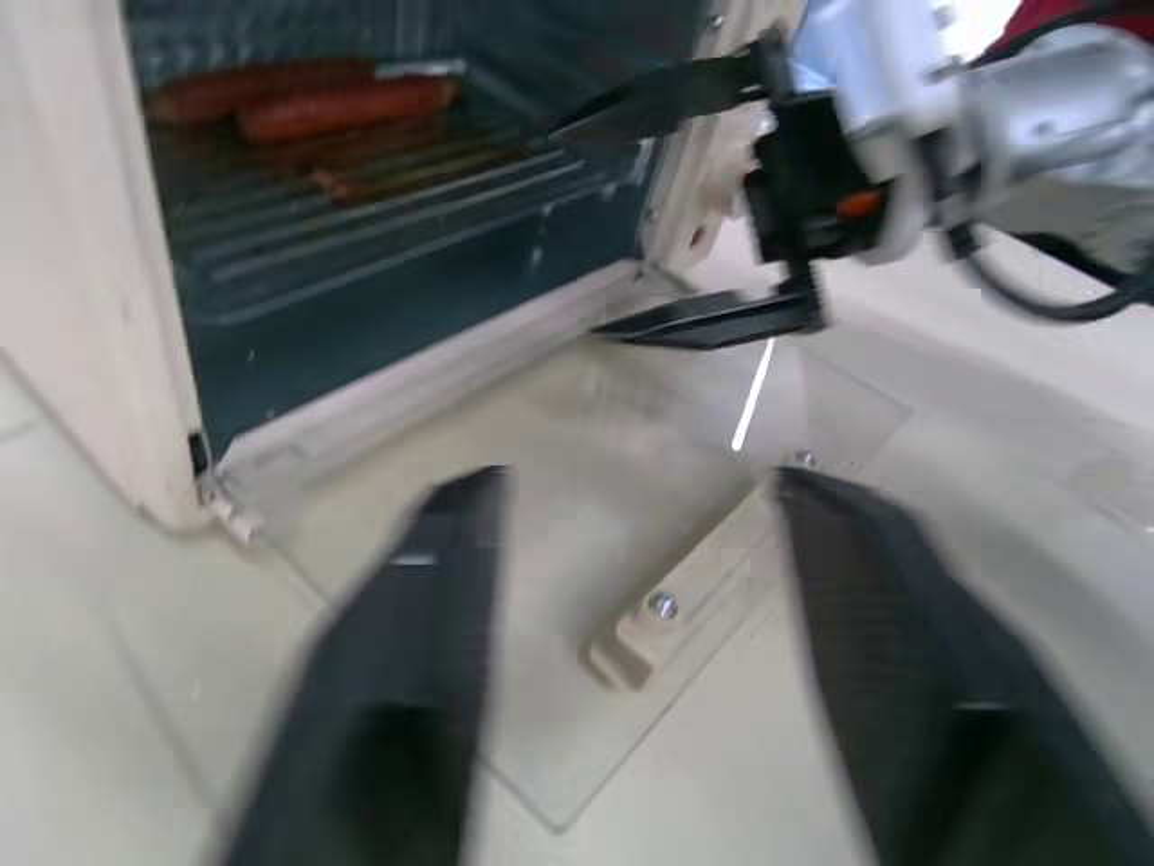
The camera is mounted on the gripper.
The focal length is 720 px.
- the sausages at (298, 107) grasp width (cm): 2.1
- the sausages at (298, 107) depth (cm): 32.1
